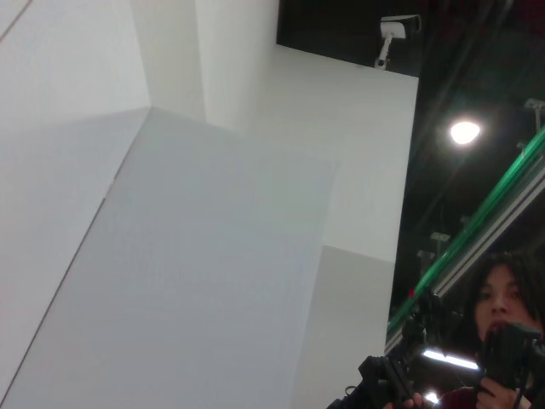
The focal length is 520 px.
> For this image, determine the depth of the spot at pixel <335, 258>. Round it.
2.2 m.
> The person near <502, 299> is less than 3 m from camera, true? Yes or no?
Yes.
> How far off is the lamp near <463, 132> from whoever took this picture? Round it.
3.8 m.
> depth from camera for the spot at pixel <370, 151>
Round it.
2.5 m.
